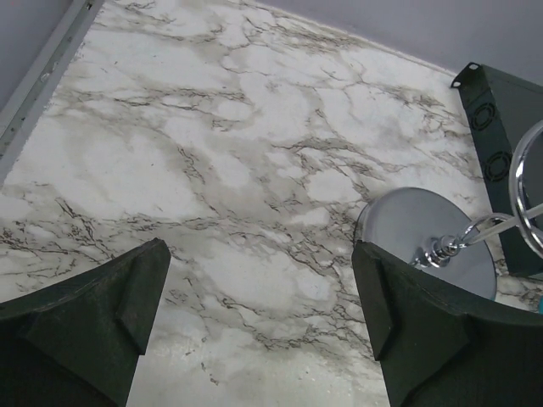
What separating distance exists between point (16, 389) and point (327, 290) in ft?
0.785

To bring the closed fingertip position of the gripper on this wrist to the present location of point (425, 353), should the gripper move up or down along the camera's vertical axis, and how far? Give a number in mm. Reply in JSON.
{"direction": "down", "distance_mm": 19}

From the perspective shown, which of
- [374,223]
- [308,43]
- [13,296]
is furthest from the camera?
[308,43]

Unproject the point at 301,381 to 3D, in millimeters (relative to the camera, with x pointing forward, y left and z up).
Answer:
(245, -20, -129)

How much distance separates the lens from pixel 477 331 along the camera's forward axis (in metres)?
0.063

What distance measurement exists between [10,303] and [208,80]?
1.021ft

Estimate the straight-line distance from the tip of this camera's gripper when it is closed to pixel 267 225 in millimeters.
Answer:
144

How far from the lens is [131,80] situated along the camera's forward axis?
12.49 inches

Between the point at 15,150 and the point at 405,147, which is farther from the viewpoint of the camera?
the point at 405,147

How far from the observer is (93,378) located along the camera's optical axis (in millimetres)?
93

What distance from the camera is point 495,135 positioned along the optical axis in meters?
0.408

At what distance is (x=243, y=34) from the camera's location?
396mm

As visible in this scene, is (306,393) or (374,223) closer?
(306,393)

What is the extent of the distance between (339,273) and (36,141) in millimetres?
274

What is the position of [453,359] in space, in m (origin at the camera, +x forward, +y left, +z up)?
(0.072, -0.039, -0.033)

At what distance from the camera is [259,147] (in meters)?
0.328

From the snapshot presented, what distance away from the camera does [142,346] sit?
0.414 feet

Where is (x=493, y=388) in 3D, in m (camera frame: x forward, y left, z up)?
(0.062, -0.041, -0.034)

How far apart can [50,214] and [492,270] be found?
390mm

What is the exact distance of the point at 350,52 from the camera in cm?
44.6

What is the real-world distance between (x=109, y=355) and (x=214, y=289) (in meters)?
0.154

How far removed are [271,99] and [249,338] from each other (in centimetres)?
24.4

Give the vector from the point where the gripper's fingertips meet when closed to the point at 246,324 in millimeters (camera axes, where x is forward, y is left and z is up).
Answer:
(102, 14, -69)

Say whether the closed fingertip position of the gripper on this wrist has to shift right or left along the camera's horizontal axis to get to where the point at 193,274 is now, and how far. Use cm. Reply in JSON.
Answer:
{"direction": "left", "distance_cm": 5.5}

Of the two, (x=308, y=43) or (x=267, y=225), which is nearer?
(x=267, y=225)

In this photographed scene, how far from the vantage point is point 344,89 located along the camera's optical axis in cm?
40.7

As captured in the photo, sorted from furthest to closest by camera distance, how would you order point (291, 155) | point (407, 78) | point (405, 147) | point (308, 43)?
point (407, 78) > point (308, 43) > point (405, 147) > point (291, 155)
